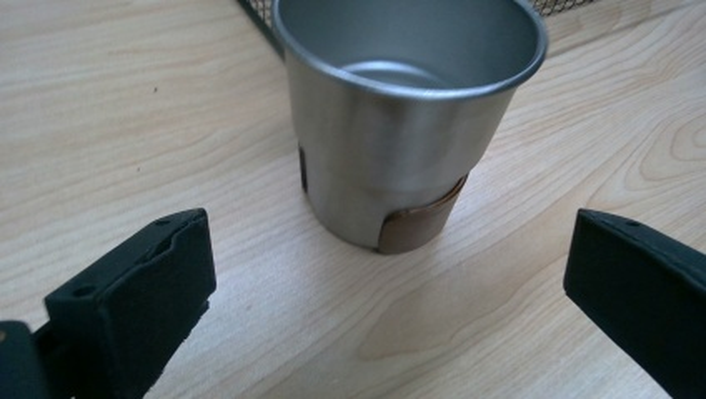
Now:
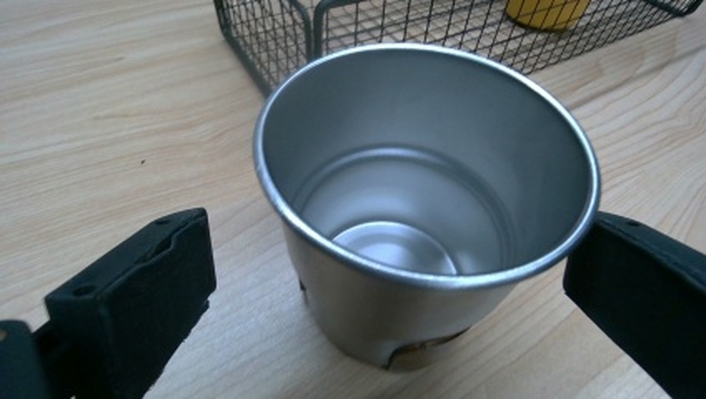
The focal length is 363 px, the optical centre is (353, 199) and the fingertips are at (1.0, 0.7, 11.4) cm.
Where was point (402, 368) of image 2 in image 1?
[391, 248]
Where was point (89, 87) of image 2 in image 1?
[101, 26]
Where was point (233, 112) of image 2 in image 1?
[238, 51]
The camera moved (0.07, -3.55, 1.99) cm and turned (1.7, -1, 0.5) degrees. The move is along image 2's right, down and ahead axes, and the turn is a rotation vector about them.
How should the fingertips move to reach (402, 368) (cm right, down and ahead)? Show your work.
In image 1: (391, 248)
Lens distortion: small
Without the rotation = (391, 248) rotated by (-1.7, 1, -0.5) degrees = (398, 259)
Parallax in y = 259 − 368 = -109 px
Pixels from centre = 259 − 199 = 60 px
Depth = (focal length × move down − pixels from centre × move ahead) ÷ parallax = (363 × (-3.55) − 60 × 1.99) ÷ (-109) = (-1288.65 − 119.4) ÷ (-109) = -1408.05 ÷ (-109) = 12.9 cm
Right of the camera = (x − centre x) × depth ÷ focal length = (402 − 353) × 12.9 ÷ 363 = 1.7 cm
Down from the camera = (y − centre y) × depth ÷ focal length = (368 − 199) × 12.9 ÷ 363 = 6.0 cm
Offset = (right, down, depth) − fingertips = (1.7, 6.0, 12.9) − (1.0, 0.7, 11.4) = (0.7, 5.3, 1.5) cm
Would closing now pinch that exact spot? no
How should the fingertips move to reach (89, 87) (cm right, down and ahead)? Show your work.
In image 1: (101, 26)
Lens distortion: small
Without the rotation = (101, 26) rotated by (-1.7, 1, -0.5) degrees = (112, 43)
Parallax in y = 43 − 87 = -44 px
Pixels from centre = 43 − 199 = -156 px
Depth = (focal length × move down − pixels from centre × move ahead) ÷ parallax = (363 × (-3.55) − (-156) × 1.99) ÷ (-44) = (-1288.65 − (-310.44)) ÷ (-44) = -978.21 ÷ (-44) = 22.2 cm
Right of the camera ≈ -16.3 cm
Down from the camera ≈ -7.0 cm
Offset = (right, down, depth) − fingertips = (-16.3, -7.0, 22.2) − (1.0, 0.7, 11.4) = (-17.3, -7.7, 10.8) cm
Would closing now pinch that exact spot? no
